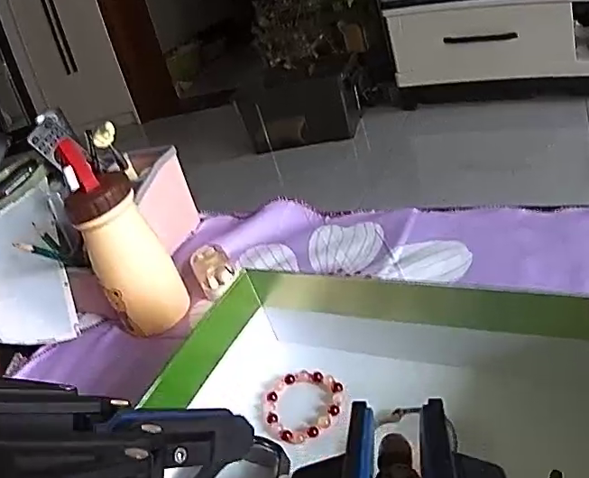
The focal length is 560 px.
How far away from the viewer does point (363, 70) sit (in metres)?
1.910

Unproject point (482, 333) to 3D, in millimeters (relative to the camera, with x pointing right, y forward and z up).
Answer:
(114, 322, -57)

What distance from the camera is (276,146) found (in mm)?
1926

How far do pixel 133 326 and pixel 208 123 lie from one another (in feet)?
6.715

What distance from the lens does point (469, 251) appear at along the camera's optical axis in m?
0.455

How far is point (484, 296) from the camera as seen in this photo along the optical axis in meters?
0.305

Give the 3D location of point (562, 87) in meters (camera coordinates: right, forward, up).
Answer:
(0.878, 1.666, 0.527)

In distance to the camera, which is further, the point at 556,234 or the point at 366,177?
the point at 366,177

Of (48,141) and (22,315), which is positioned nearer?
(22,315)

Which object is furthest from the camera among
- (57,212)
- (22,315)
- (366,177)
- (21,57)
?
(21,57)

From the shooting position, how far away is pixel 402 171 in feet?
5.144

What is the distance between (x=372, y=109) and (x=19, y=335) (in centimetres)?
172.4

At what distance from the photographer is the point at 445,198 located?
4.552 ft

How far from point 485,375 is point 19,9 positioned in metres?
3.152

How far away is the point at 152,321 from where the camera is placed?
1.599ft

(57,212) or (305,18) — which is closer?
(57,212)

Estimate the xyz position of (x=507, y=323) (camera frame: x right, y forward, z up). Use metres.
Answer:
(0.124, 0.307, -0.049)

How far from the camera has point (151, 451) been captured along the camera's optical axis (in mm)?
159

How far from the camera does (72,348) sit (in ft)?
1.687

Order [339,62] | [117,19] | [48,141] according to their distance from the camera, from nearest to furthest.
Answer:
[48,141]
[339,62]
[117,19]

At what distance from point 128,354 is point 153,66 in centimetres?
255.7

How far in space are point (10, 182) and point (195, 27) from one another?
293.0 cm

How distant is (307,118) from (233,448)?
1.693m
